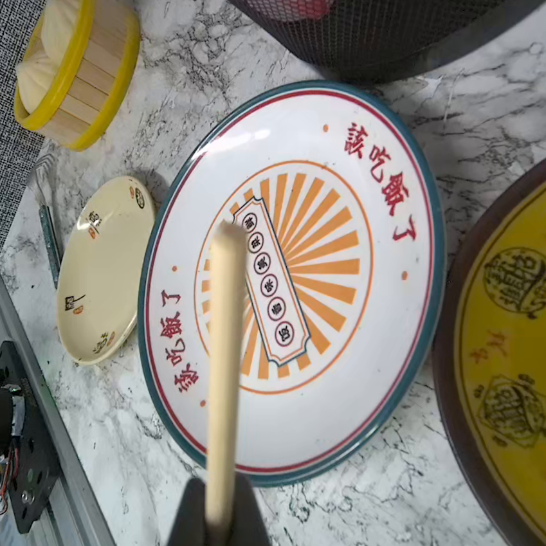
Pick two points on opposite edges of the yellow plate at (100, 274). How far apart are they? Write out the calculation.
Physical size ≈ 15.3 cm
Edge pixels: (85, 363), (120, 177)
Apparent size = √((120 - 85)² + (363 - 177)²) = 189 px
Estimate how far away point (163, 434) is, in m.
0.291
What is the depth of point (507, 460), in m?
0.148
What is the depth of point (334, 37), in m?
0.216
